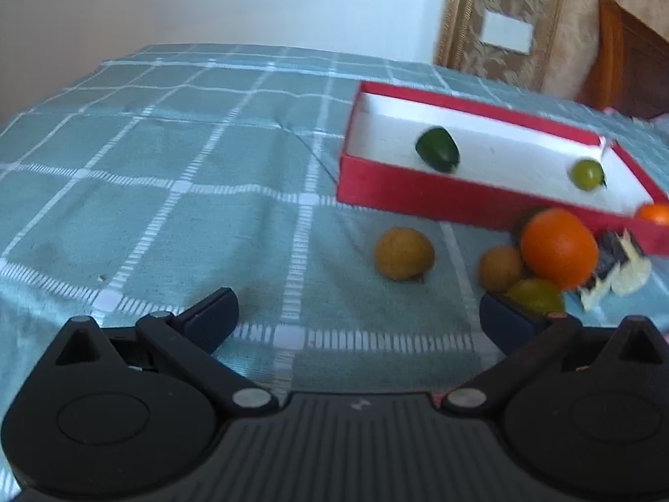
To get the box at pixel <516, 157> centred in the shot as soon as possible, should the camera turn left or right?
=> right
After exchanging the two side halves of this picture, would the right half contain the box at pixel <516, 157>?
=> no
